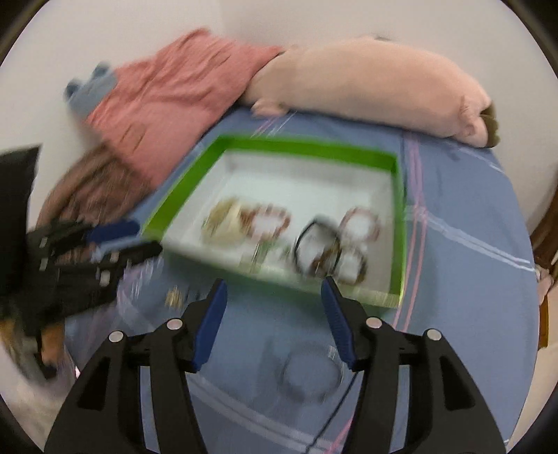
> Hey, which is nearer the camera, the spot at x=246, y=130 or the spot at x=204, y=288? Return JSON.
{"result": "spot at x=204, y=288"}
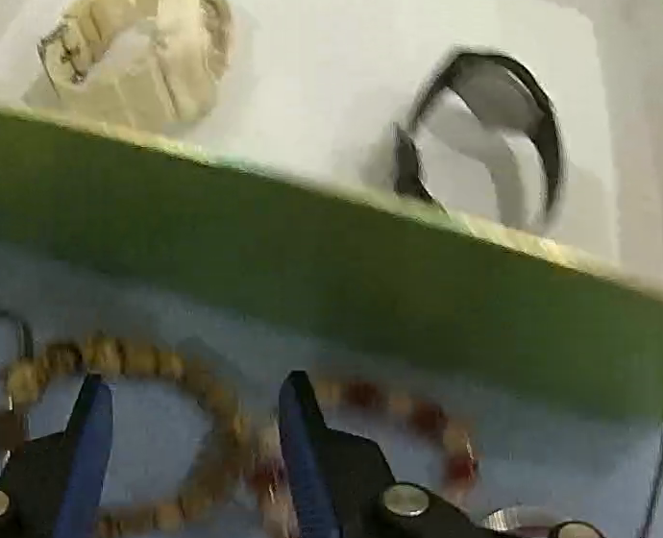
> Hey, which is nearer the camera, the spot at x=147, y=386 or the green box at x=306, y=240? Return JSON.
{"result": "green box at x=306, y=240"}
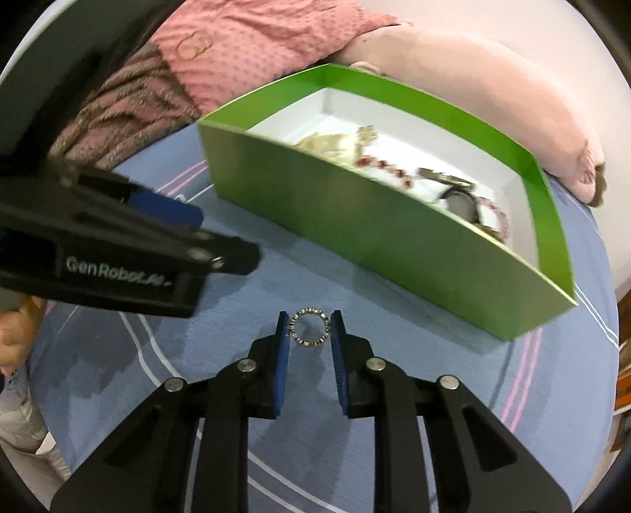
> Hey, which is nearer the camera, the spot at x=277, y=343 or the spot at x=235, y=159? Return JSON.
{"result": "spot at x=277, y=343"}
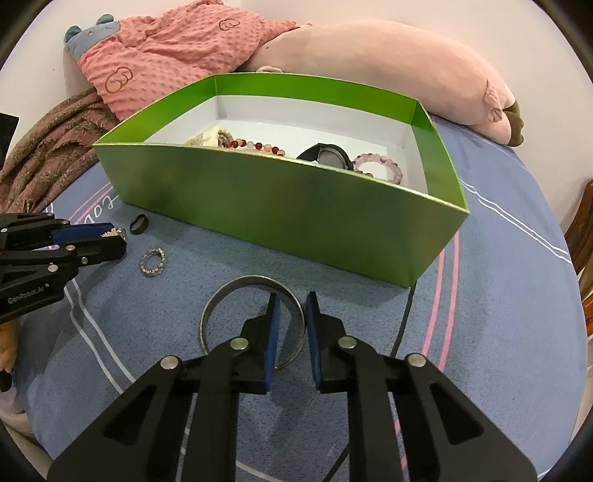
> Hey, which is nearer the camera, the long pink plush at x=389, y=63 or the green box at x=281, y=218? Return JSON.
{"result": "green box"}
